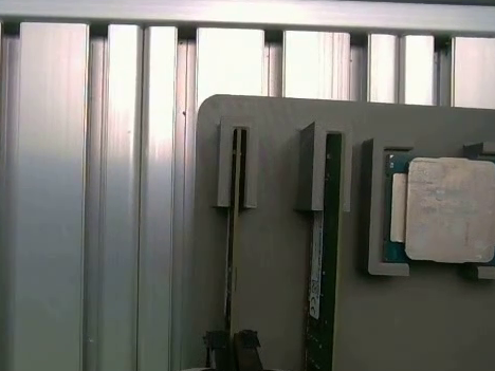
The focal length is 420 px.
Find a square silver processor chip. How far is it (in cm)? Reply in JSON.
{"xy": [454, 197], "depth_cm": 17.1}
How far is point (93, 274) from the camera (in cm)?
18.8
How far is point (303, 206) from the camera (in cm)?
17.3
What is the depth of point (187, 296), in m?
0.19
